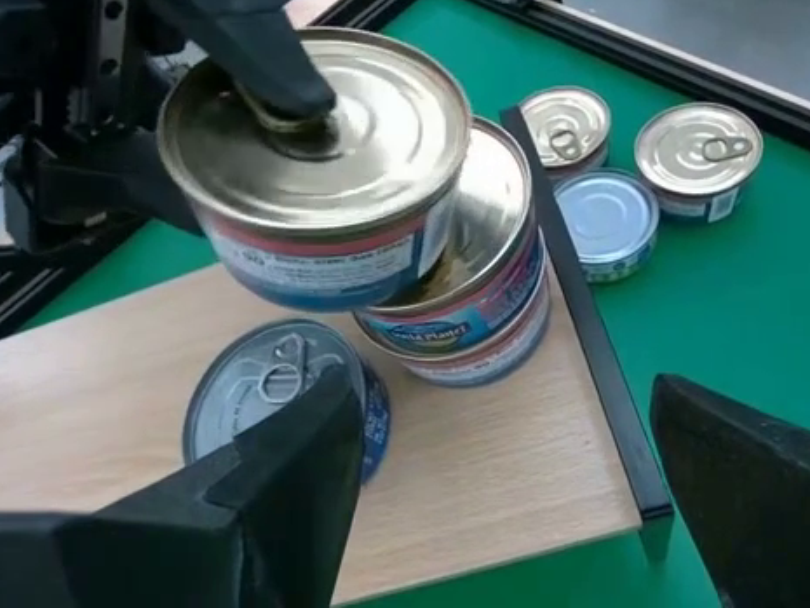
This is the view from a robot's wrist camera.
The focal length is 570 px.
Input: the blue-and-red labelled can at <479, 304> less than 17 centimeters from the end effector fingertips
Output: yes
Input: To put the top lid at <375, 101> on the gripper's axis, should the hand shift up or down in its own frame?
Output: up
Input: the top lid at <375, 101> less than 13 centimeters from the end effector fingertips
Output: yes
